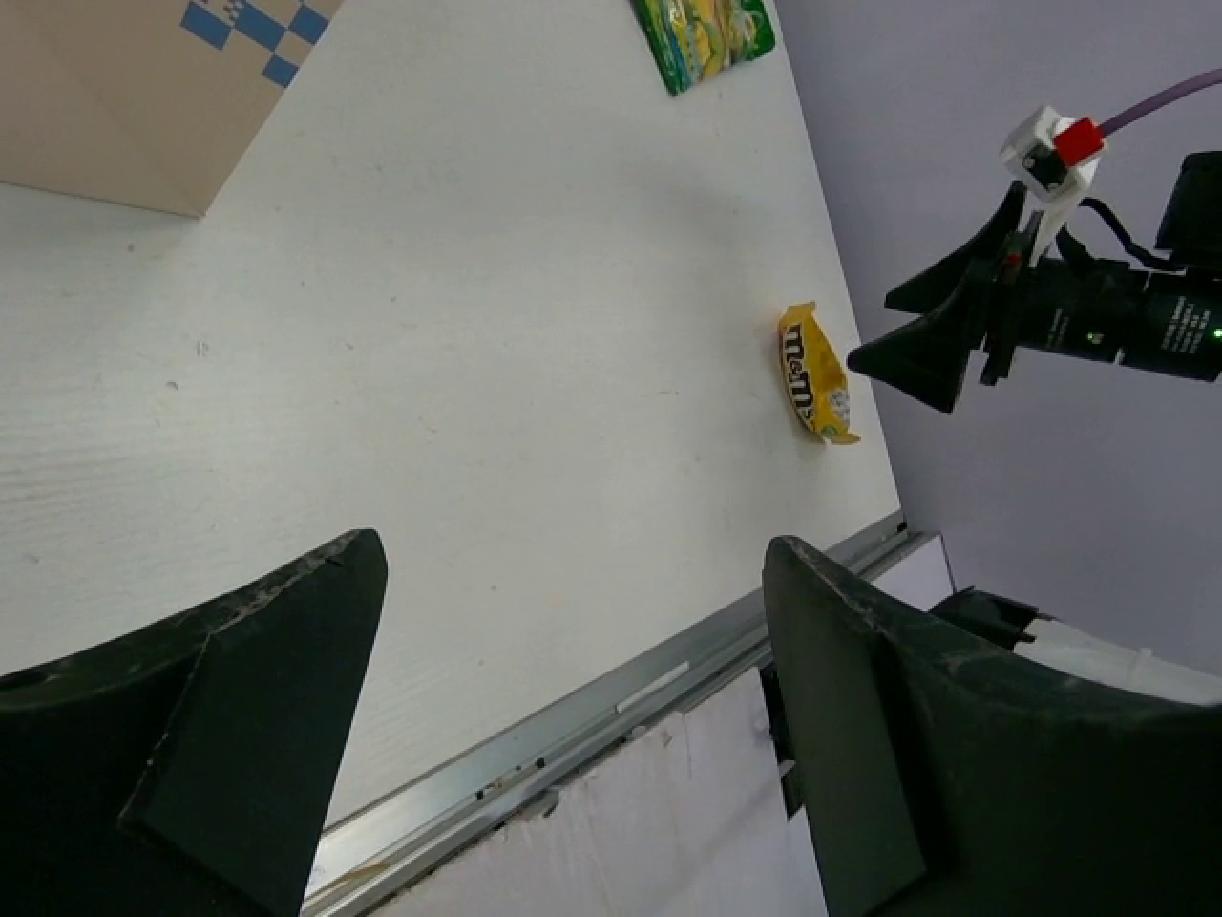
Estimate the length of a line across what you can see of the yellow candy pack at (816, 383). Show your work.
Physical span ≈ 11.9 cm
Edge pixels: (793, 306), (834, 441)
Span in the image = √((834 - 793)² + (441 - 306)²) = 141 px
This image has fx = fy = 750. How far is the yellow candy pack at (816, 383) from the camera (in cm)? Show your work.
Distance = focal length × physical span / span in the image = 750 × 11.9 / 141 = 63.3 cm
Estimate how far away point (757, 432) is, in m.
0.600
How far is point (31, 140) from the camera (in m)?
0.251
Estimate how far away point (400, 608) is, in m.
0.347
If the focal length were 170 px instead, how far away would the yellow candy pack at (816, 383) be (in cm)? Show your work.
Distance = focal length × physical span / span in the image = 170 × 11.9 / 141 = 14.3 cm
